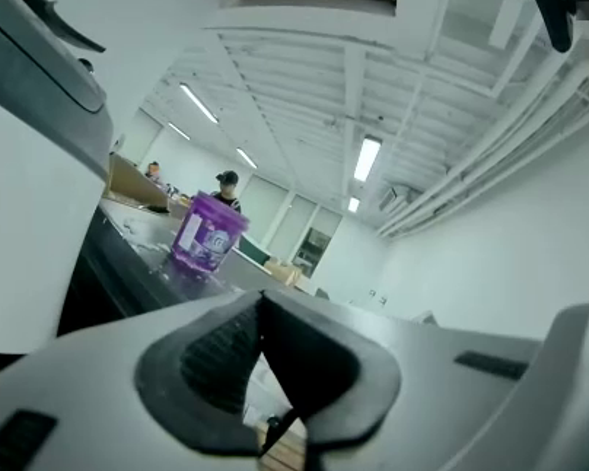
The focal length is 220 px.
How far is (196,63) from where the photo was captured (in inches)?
93.01

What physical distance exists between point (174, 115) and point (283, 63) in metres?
3.178

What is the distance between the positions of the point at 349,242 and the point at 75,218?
4729 millimetres

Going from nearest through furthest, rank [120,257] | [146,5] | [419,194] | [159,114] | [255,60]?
[120,257] → [146,5] → [255,60] → [419,194] → [159,114]

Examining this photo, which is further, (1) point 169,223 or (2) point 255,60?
(2) point 255,60

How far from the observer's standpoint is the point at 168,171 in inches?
168.37

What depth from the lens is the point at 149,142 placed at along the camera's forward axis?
397.1cm

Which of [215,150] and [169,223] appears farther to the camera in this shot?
[215,150]

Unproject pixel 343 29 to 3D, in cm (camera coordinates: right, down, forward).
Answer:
(38.1, -131.1, 105.0)

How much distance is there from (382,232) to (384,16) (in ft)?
13.232

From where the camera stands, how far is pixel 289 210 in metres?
4.908

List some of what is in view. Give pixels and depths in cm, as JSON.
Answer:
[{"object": "tub", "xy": [206, 238], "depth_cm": 48.2}]

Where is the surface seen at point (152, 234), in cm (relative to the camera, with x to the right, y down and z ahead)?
(-35.8, 1.0, 49.4)

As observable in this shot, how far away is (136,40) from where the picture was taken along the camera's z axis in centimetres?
76.4

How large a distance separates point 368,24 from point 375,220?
4.002 m

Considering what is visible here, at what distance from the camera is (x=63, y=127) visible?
3.89 inches

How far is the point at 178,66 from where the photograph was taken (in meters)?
2.551

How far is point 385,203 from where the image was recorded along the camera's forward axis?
146.76 inches
